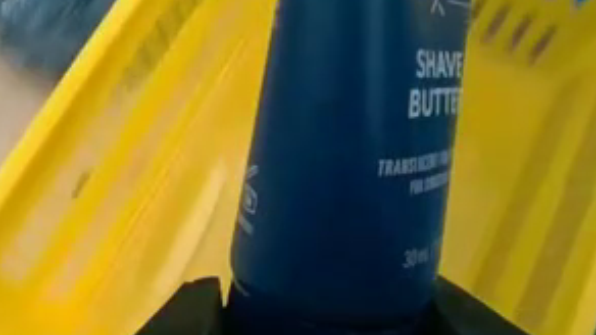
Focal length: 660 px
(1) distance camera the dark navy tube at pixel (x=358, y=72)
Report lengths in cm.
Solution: 7.6
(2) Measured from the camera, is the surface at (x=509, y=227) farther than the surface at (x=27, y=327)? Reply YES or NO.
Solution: YES
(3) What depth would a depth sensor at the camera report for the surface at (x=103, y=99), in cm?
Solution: 14.4
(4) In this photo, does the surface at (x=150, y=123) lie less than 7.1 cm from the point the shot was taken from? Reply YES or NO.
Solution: NO
